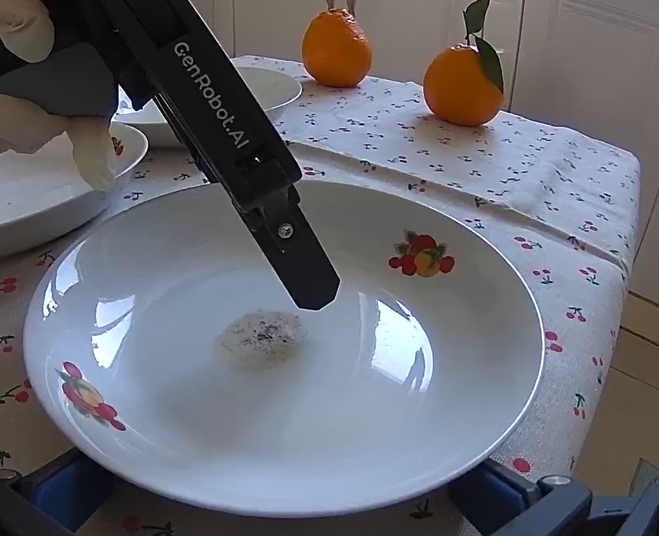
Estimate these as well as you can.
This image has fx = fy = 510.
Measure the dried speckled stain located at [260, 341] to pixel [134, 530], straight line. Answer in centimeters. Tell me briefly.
approx 8.8 cm
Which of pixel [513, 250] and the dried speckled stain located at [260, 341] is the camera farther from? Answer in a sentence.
My answer is pixel [513, 250].
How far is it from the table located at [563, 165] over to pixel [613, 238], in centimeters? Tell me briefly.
13.1 cm
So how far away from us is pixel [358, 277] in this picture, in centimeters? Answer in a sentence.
It's about 23.3 cm away.
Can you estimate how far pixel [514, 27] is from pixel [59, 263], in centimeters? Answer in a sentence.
It's about 112.3 cm.
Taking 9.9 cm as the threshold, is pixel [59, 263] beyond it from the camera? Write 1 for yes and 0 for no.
1
